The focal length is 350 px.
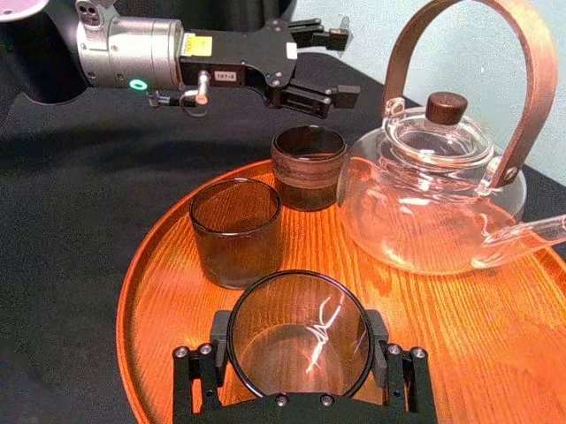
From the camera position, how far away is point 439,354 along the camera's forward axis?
0.222 metres

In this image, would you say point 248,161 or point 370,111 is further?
point 370,111

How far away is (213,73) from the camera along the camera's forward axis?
0.954ft

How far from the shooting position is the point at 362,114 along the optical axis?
1.691ft

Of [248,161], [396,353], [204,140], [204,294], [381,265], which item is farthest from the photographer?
[204,140]

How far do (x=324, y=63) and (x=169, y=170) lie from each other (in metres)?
0.457

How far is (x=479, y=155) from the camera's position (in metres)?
0.235

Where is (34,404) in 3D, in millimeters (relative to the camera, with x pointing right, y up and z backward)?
(-148, -110, -204)

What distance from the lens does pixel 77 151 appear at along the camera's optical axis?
437 millimetres

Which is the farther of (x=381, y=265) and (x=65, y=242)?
(x=65, y=242)

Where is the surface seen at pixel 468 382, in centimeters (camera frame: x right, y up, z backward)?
(11.0, -9.9, -20.8)

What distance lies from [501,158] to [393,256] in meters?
0.098

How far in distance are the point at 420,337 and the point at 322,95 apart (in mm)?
194

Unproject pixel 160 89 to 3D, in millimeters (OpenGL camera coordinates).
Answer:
(-108, 111, -301)

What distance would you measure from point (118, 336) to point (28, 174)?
0.961 ft

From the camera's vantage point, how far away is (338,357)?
0.618 ft

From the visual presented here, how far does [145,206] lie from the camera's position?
34.9cm

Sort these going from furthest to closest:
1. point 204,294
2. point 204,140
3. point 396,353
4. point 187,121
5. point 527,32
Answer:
point 187,121 → point 204,140 → point 204,294 → point 527,32 → point 396,353

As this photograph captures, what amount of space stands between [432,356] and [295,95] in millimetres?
214

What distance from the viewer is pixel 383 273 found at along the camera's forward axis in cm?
27.5

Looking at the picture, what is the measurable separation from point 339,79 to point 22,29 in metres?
0.493

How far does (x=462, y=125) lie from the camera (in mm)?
253

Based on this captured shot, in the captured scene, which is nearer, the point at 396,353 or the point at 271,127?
the point at 396,353
